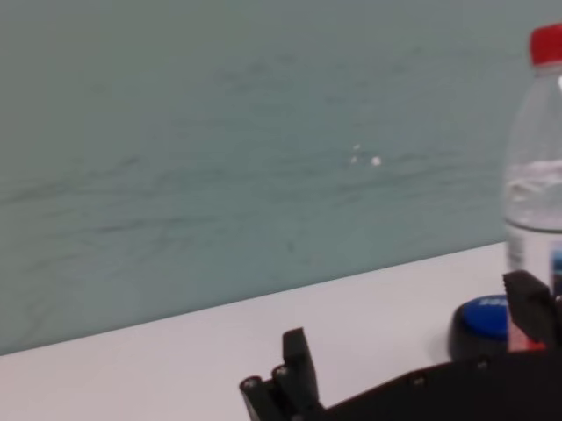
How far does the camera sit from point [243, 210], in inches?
21.3 in
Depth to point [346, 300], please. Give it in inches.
20.8 in
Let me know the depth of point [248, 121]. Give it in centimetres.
52.1 cm
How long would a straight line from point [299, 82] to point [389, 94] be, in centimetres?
10.1 cm
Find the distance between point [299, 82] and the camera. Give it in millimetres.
527 mm
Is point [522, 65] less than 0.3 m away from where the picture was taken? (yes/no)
No
